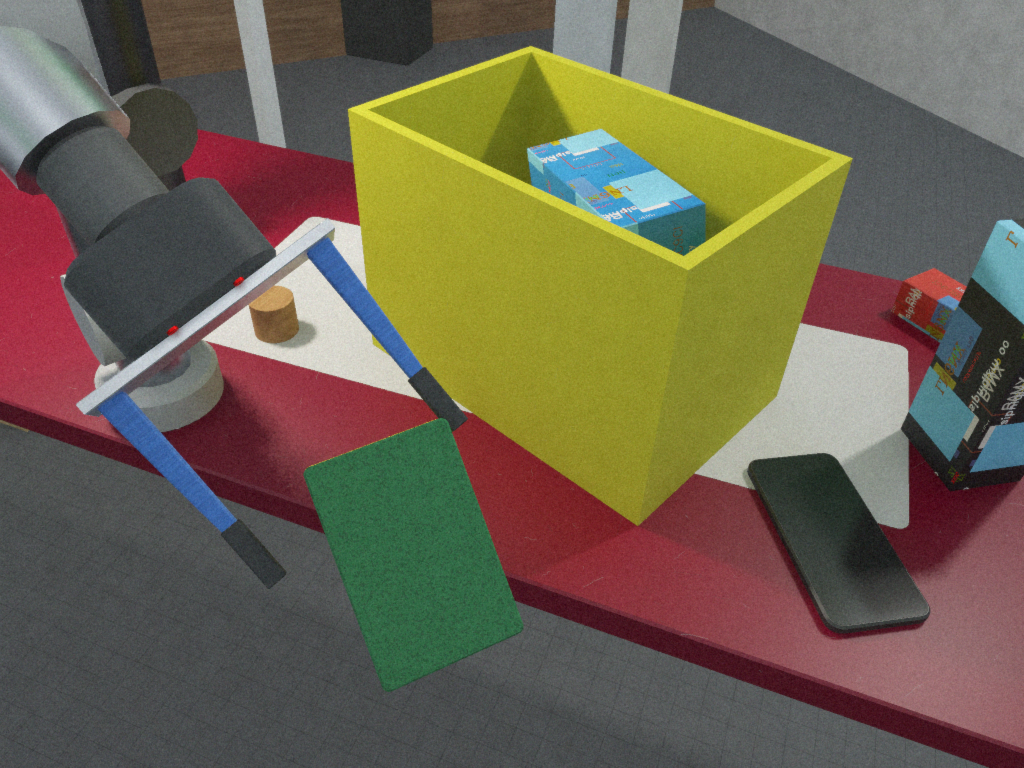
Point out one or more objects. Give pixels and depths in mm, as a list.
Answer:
- sponge [413, 552]: 362 mm

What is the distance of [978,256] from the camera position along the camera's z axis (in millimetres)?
2405

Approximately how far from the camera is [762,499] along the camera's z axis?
617 millimetres

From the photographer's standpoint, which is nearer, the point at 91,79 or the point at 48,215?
the point at 91,79

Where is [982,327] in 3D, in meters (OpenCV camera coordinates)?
(0.331, -0.040, 0.581)

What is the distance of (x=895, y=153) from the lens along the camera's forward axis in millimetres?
2915

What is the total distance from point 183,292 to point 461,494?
0.146 m

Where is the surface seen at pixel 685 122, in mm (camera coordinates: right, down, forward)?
(134, -201, 635)

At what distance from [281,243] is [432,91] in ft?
1.000

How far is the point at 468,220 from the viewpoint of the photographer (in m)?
0.570

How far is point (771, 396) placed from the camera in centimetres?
70.0

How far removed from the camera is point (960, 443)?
0.616 m

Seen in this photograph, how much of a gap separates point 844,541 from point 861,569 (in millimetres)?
24

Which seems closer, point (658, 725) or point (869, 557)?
point (869, 557)

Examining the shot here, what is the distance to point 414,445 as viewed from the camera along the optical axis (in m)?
0.366

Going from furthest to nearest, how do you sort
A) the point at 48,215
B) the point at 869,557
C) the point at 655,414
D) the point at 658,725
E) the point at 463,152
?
1. the point at 658,725
2. the point at 48,215
3. the point at 463,152
4. the point at 869,557
5. the point at 655,414

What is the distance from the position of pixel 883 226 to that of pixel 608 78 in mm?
2148

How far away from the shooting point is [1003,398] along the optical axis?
570 millimetres
